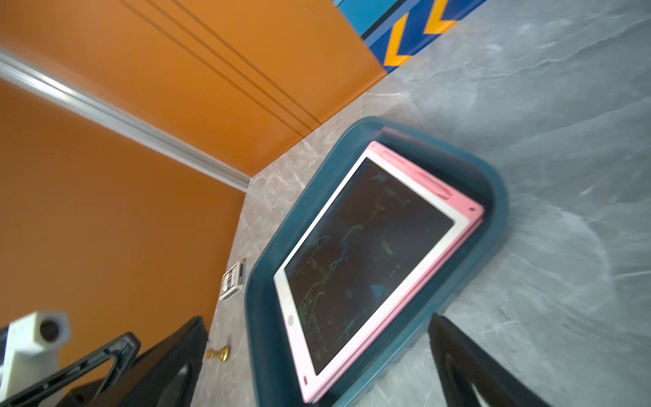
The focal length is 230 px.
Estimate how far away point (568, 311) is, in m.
0.172
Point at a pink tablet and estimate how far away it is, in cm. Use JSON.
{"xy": [394, 221], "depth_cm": 27.6}
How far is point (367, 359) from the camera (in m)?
0.253
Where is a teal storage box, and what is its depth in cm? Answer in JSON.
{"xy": [279, 366], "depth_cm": 32.7}
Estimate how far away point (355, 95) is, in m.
0.531
